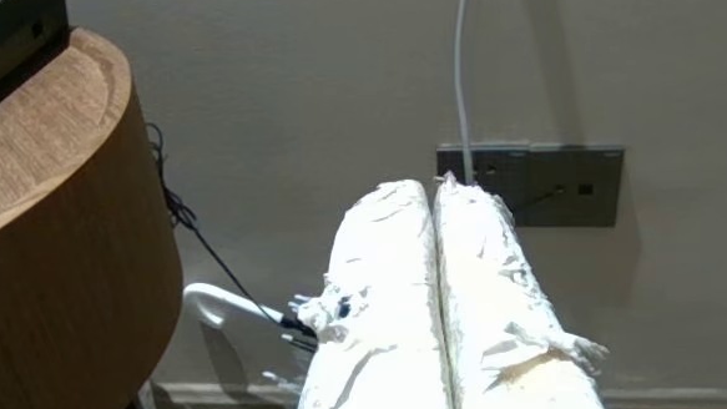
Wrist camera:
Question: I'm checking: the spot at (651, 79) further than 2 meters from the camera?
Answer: Nope

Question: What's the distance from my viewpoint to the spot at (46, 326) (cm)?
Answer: Roughly 41.7 centimeters.

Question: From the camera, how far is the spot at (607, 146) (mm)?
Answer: 764 millimeters.

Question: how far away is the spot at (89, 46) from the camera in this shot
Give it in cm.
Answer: Roughly 56.5 centimeters.

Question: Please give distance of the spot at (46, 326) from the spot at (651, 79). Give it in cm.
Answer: About 54.9 centimeters.

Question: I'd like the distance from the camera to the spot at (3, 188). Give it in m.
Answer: Roughly 0.422 meters.

